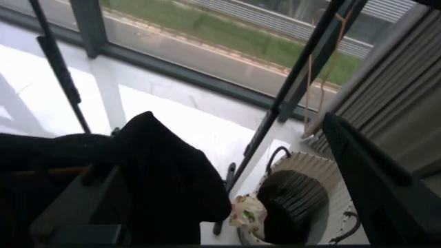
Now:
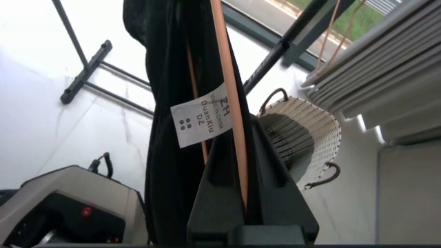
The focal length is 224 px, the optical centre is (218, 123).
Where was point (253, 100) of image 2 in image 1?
[258, 160]
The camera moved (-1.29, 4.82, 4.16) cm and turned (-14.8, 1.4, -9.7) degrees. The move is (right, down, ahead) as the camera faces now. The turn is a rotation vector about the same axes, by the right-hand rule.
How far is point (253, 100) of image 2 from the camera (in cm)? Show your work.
Match in image 1: (258, 160)
Lens distortion: small
Corrected for the turn = (258, 160) rotated by (14.8, -1.4, 9.7) degrees = (250, 108)
Shift in y = 108 - 100 = 8 px, too small to triangulate
Estimated depth ≈ 138.3 cm
